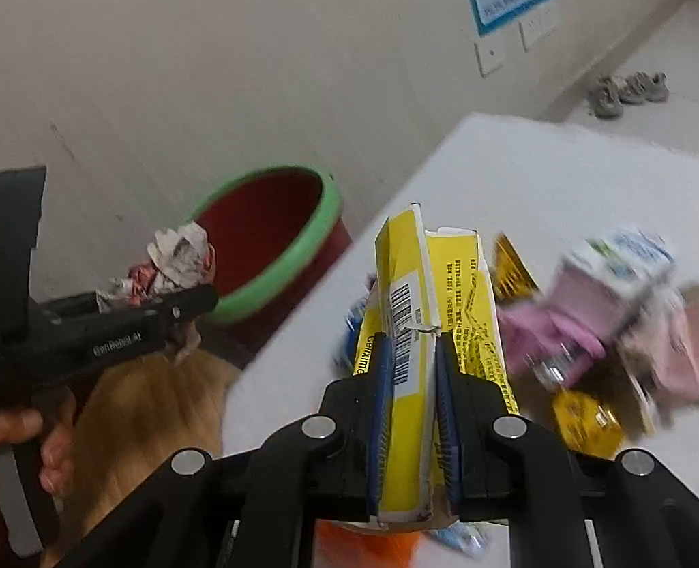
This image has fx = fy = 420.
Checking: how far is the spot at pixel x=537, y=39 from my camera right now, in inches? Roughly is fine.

around 35 inches

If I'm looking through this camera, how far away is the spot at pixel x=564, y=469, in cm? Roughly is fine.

around 6 centimetres

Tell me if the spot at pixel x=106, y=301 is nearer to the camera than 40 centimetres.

yes

